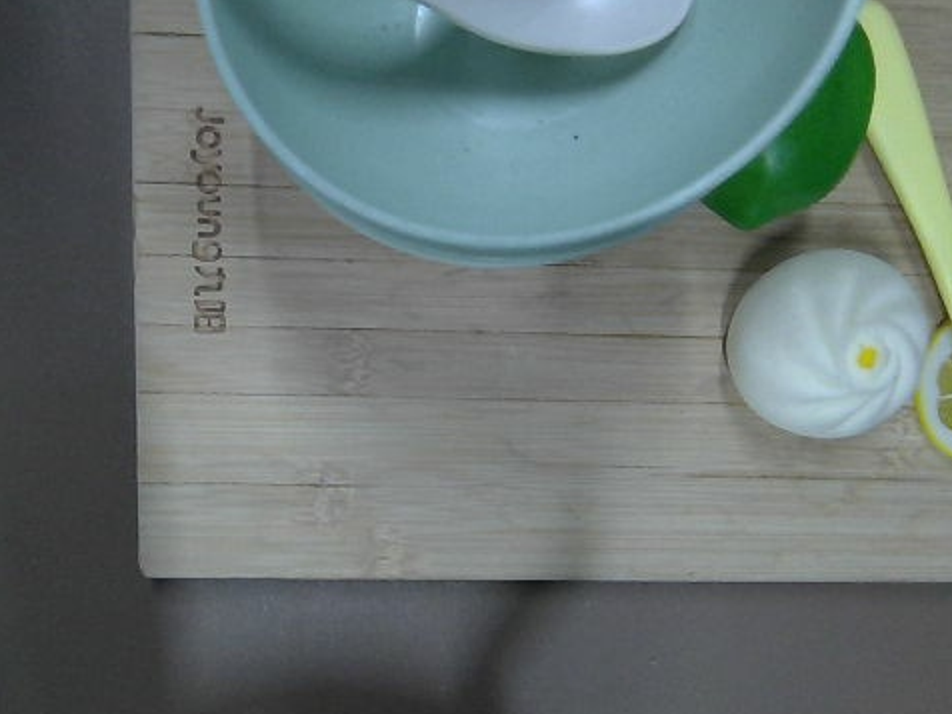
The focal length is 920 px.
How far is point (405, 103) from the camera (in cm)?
23.4
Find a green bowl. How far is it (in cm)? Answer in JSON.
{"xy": [467, 151], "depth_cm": 23.4}
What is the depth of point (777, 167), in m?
0.255
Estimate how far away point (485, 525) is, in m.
0.314
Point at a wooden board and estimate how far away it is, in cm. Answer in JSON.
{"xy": [391, 417], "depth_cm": 30.6}
